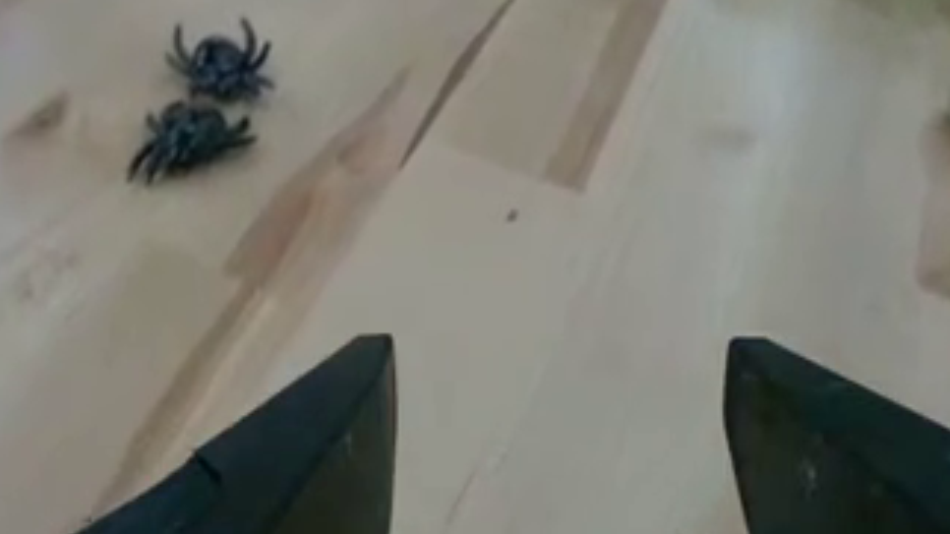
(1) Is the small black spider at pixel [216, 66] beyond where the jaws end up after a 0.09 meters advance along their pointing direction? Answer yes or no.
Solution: Yes
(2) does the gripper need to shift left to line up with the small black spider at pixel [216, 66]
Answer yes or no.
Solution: Yes
